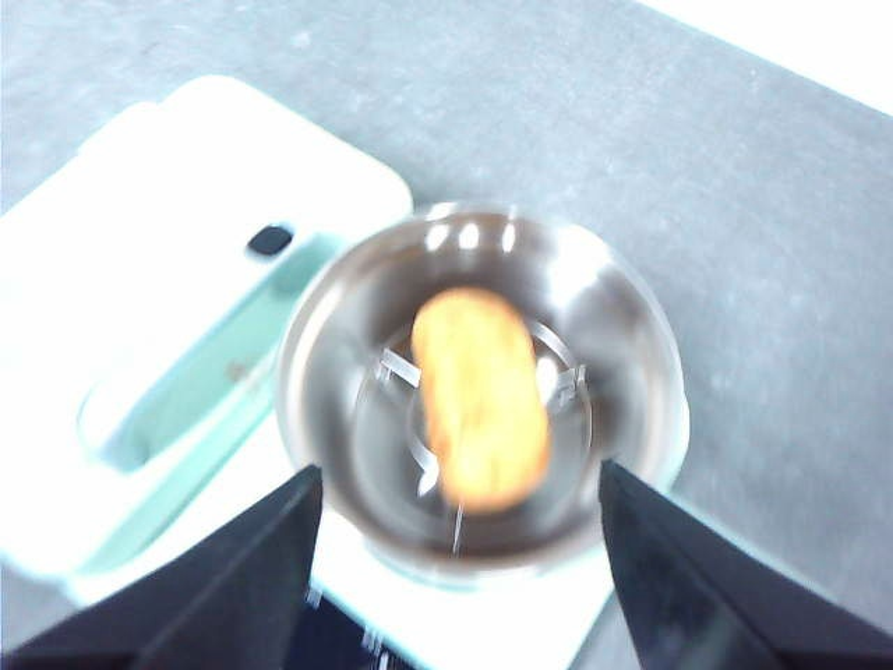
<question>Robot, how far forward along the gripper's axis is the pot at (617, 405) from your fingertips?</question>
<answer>Around 13.6 centimeters to go.</answer>
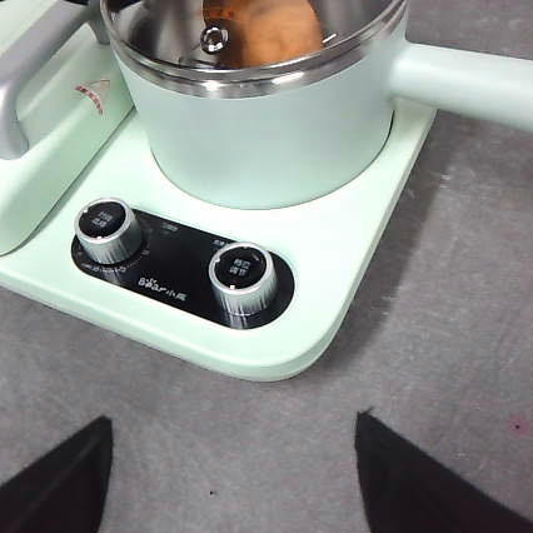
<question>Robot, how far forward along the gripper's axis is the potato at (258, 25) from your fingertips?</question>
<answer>Around 21.0 centimeters to go.</answer>
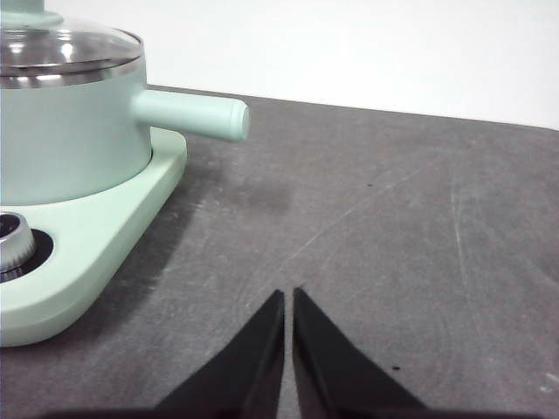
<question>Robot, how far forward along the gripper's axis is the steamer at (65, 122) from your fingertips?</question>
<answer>Around 15.4 centimeters to go.</answer>
